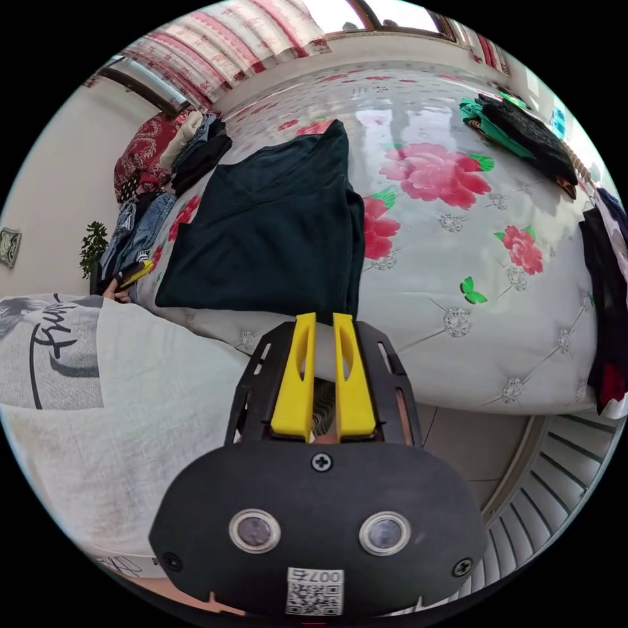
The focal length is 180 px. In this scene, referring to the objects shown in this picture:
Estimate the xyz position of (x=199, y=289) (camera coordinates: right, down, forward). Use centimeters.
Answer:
(-22.8, -6.1, 31.7)

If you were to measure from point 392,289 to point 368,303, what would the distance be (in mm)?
34

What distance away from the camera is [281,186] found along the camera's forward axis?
0.316 metres

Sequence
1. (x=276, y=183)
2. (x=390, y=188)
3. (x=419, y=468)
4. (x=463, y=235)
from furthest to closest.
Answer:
(x=276, y=183) > (x=390, y=188) > (x=463, y=235) > (x=419, y=468)

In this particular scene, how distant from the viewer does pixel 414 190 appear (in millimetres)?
223

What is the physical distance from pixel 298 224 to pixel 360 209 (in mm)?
102

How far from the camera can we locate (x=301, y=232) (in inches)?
10.65

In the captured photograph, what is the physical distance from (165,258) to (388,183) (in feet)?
2.275

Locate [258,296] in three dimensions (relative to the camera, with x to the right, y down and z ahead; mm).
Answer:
(-87, -36, 268)

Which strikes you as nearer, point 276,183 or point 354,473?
point 354,473

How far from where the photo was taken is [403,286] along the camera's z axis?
0.206 m

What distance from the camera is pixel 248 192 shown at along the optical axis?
35.0 centimetres

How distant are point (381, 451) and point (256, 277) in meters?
0.281

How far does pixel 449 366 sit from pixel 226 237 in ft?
1.414

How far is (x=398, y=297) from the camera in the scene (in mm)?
205

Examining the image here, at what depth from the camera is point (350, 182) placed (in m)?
0.269

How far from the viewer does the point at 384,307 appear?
0.684ft

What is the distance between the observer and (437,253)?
0.648 feet

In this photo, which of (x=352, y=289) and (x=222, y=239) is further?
(x=222, y=239)

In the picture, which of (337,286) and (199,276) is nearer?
(337,286)

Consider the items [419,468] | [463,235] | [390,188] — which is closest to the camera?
[419,468]

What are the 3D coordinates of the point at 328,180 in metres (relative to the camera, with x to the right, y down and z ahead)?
(0.023, -0.255, 0.279)

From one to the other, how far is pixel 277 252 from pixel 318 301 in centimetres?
11.4
